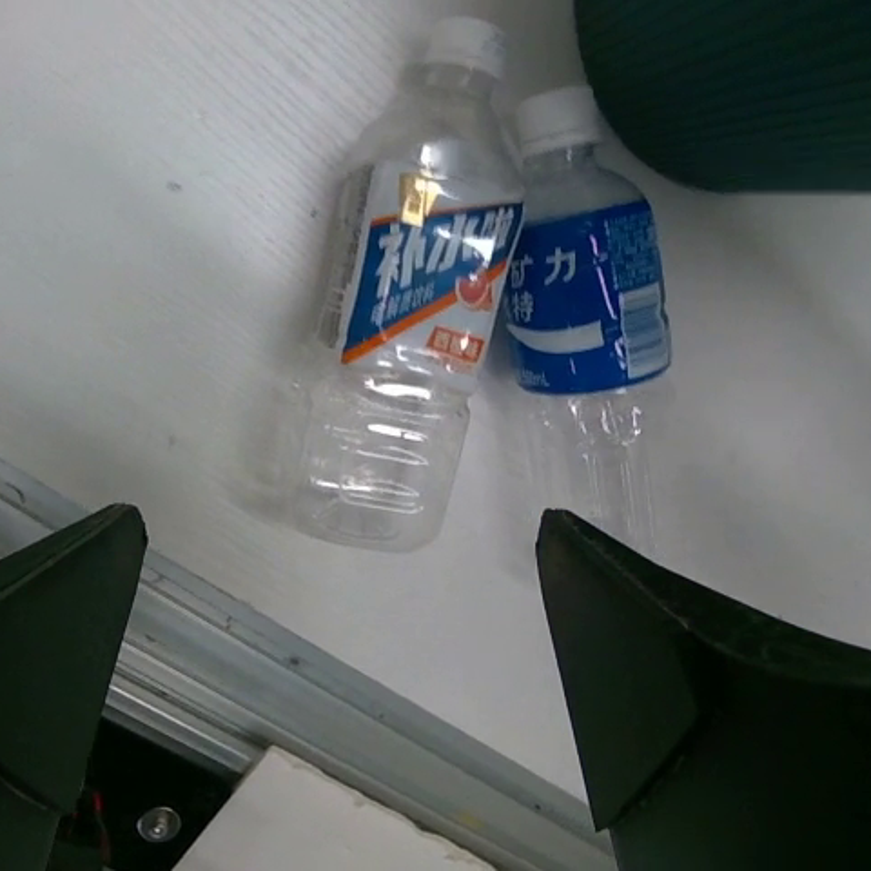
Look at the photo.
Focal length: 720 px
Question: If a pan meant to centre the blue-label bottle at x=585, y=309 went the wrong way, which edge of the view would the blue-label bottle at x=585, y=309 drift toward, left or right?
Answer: Right.

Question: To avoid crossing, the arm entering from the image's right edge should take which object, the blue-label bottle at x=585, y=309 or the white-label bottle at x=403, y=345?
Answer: The blue-label bottle.

